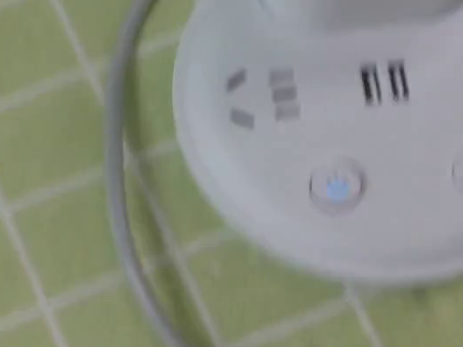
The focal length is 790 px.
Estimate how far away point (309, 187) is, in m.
0.24
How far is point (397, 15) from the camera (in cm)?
24.0
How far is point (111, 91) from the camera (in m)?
0.28
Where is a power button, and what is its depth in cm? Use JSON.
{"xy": [339, 176], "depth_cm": 23.9}
